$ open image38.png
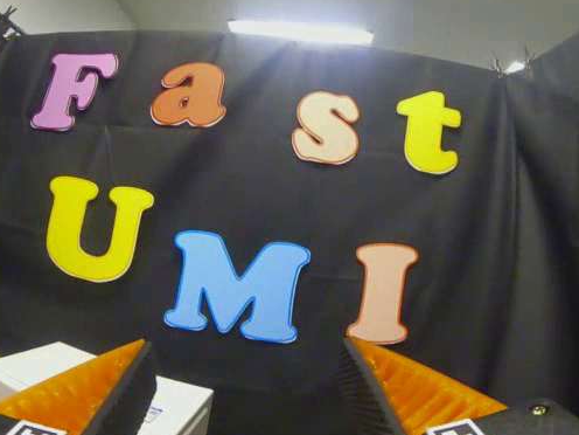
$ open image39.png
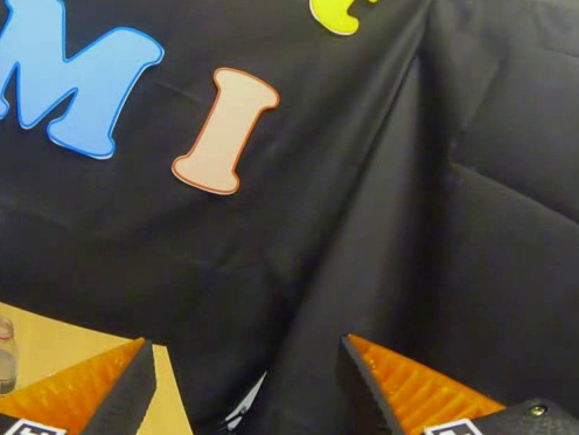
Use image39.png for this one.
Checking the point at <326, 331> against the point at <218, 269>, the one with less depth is the point at <326, 331>.
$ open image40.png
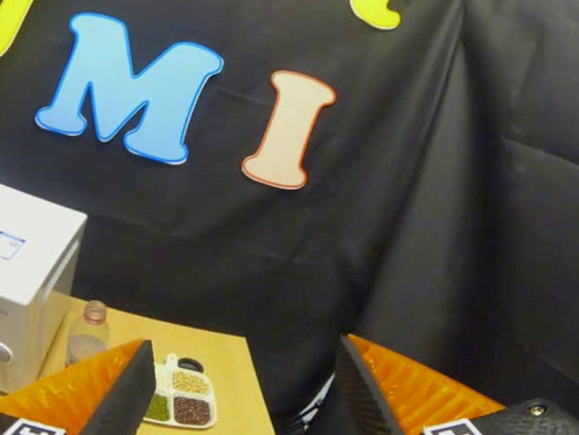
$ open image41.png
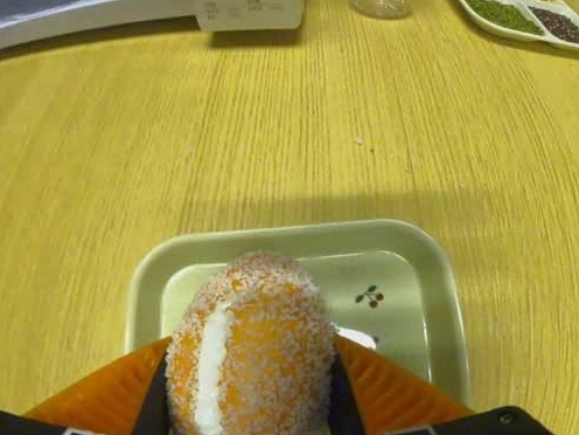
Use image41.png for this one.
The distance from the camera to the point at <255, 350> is 4.1 in.
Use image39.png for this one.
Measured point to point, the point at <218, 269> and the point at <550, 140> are 31.6 in apart.
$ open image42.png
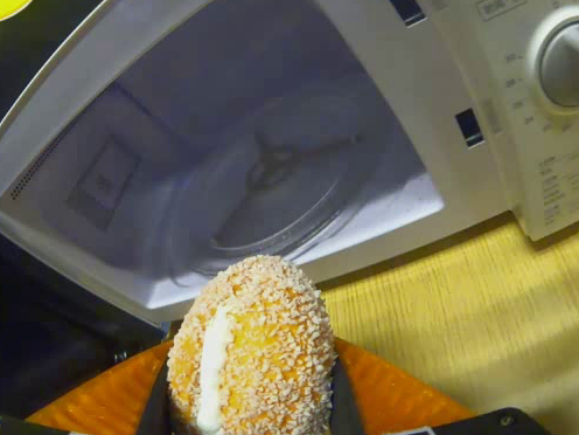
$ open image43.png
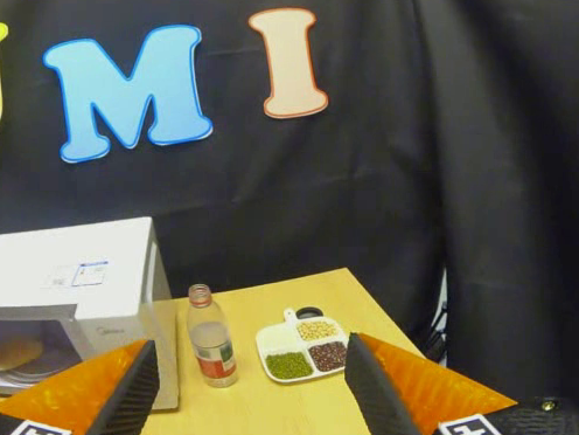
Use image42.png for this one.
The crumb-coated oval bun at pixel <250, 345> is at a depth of 4.3 in.
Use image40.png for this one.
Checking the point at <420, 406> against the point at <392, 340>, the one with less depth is the point at <420, 406>.
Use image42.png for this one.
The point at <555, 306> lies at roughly 6.5 in from the camera.
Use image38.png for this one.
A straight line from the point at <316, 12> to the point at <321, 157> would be 79.0 in long.
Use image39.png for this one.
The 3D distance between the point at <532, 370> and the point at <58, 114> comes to 40.7 in.
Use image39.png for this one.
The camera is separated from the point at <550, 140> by 24.8 in.
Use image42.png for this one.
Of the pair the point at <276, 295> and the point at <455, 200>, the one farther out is the point at <455, 200>.
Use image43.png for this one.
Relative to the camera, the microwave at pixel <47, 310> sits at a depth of 14.3 in.
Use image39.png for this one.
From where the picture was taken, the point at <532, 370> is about 21.6 in away.
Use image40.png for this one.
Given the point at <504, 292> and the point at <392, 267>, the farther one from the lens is the point at <392, 267>.
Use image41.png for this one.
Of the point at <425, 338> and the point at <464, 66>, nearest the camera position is the point at <425, 338>.
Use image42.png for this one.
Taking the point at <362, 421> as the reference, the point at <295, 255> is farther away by 6.2 in.
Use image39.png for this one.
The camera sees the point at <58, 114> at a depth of 21.7 in.
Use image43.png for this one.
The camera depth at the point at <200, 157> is 29.9 in.
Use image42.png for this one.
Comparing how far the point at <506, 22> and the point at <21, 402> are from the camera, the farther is the point at <21, 402>.
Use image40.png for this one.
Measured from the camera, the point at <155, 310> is 32.1 in away.
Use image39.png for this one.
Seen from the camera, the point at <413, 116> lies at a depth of 33.8 in.
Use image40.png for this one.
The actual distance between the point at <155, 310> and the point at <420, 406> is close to 32.2 in.
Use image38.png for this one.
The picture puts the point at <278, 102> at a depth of 39.0 in.
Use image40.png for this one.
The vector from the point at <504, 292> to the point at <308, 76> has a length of 26.4 in.
